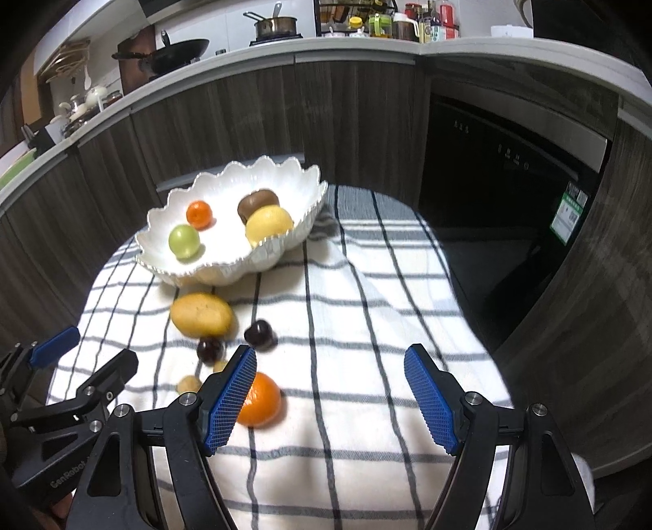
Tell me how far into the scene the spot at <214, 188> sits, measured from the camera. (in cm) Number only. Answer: 39.8
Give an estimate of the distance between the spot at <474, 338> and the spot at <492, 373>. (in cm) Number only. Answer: 4.3
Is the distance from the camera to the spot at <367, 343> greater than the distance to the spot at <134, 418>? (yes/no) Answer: Yes.
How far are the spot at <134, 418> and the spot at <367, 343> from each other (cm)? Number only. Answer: 20.0
